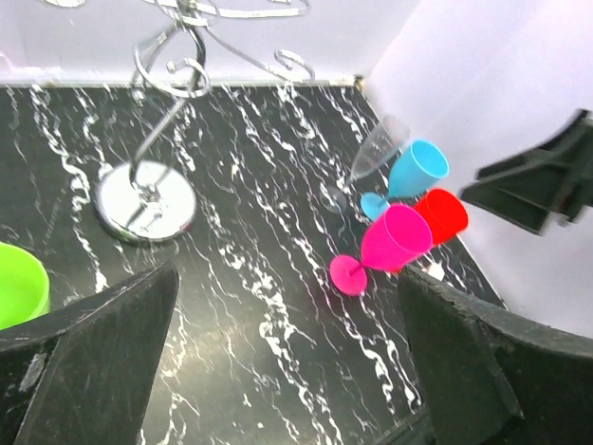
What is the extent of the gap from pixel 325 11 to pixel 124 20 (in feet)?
1.331

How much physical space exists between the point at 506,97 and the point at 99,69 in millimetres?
779

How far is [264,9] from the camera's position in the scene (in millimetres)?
707

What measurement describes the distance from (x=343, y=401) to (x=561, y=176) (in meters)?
0.399

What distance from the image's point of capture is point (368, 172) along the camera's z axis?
2.144 ft

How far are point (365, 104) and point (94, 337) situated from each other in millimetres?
967

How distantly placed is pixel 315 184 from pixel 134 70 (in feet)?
1.308

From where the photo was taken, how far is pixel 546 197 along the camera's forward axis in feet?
1.090

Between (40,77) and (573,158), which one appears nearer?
(573,158)

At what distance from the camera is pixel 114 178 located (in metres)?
0.531

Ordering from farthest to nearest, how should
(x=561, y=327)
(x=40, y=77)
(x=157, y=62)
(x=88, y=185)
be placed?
(x=561, y=327) > (x=157, y=62) > (x=40, y=77) > (x=88, y=185)

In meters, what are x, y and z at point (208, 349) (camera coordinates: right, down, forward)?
(-0.117, 0.169, 0.490)

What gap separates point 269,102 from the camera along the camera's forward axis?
2.655 feet

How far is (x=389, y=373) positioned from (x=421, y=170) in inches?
13.16

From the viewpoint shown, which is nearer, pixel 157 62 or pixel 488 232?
pixel 157 62

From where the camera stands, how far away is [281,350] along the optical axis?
1.746ft

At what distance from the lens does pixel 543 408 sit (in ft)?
0.209

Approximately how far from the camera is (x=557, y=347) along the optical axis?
70mm

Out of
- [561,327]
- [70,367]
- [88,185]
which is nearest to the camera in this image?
[70,367]

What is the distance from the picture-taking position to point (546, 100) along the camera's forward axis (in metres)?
0.695

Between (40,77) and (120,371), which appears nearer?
(120,371)

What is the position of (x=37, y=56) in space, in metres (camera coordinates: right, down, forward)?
(-0.412, -0.264, 0.579)

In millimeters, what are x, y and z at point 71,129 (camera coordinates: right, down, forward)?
(-352, -146, 571)
